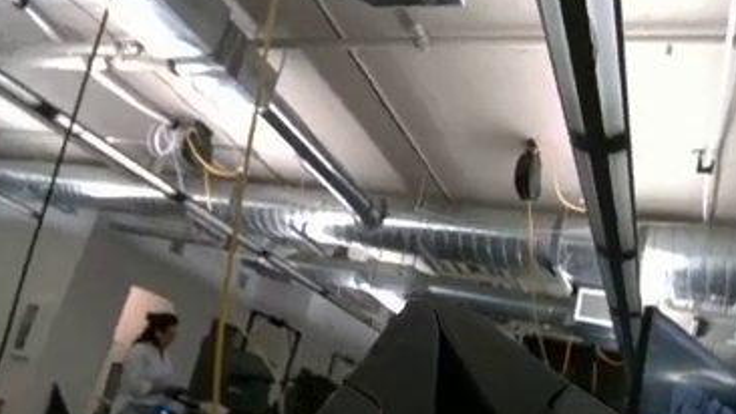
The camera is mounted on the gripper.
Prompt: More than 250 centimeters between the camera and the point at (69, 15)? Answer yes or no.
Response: yes

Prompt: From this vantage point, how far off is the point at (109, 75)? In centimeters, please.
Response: about 429 centimeters

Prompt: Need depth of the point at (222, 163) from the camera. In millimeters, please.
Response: about 5042 millimeters

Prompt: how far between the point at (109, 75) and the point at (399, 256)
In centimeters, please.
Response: about 256 centimeters

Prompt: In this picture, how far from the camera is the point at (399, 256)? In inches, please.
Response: about 211 inches

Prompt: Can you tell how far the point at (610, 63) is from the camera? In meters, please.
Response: about 2.15 meters

